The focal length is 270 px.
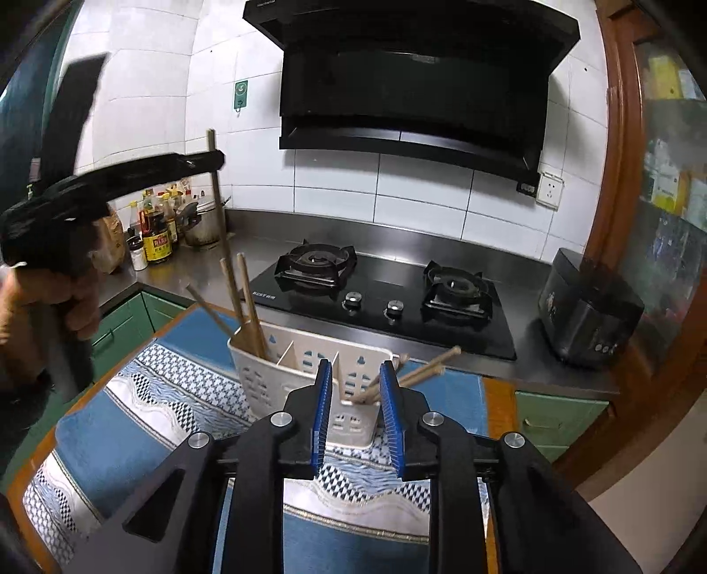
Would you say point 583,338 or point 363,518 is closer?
point 363,518

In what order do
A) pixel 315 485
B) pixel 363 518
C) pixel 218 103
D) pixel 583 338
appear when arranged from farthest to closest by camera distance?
pixel 218 103
pixel 583 338
pixel 315 485
pixel 363 518

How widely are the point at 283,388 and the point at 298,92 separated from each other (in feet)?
3.003

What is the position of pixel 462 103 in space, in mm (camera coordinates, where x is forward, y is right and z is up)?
(608, 331, 588)

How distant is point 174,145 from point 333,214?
2.933 feet

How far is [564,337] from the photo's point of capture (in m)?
0.527

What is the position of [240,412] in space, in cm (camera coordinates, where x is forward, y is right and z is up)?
(37.5, -17.5, -17.5)

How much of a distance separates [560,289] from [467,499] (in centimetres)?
72.1

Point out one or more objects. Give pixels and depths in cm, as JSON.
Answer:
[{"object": "white utensil holder", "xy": [283, 375], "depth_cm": 28.8}, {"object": "dark rice cooker", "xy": [583, 309], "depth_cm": 46.0}, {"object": "steel bench", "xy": [522, 353], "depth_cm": 57.3}, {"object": "black hood", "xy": [411, 75], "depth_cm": 60.2}, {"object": "metal pot", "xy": [203, 225], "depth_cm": 96.2}, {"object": "blue patterned cloth", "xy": [133, 424], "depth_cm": 30.4}]

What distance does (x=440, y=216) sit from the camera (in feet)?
2.945

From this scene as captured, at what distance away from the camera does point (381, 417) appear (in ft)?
1.299

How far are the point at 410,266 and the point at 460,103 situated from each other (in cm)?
59.1

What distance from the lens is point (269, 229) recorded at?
108.8cm

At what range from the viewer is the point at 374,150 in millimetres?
790

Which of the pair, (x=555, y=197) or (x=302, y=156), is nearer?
(x=555, y=197)

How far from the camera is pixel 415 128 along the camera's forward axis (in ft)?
2.399

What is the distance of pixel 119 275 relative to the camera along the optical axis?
776 mm

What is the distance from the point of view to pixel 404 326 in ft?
2.111
